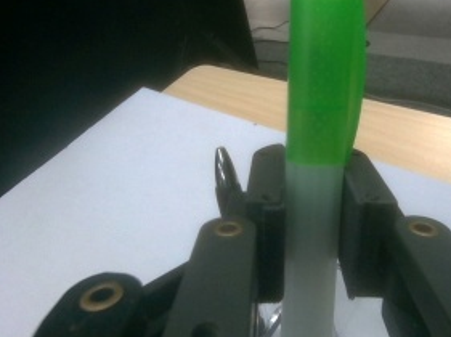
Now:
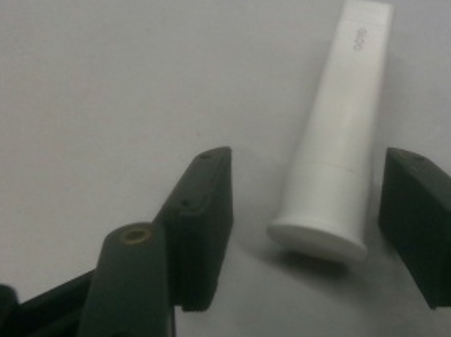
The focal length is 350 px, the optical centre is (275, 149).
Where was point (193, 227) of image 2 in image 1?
on the gripper
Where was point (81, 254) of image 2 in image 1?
out of view
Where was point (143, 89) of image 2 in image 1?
out of view
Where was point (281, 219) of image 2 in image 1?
out of view
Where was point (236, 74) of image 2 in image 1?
out of view
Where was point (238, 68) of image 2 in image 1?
out of view
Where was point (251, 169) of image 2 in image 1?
out of view
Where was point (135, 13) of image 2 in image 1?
out of view
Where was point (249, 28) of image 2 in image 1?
out of view
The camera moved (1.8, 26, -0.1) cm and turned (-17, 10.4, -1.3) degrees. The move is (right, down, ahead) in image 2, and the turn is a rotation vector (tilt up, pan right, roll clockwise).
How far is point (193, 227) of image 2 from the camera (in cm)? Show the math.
Same point in image 1: it moves with the camera, so can't triangulate
Depth by eye ≈ 6.6 cm
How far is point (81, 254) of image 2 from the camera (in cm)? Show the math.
Same point in image 1: out of view, so can't triangulate
Depth by eye ≈ 10.8 cm
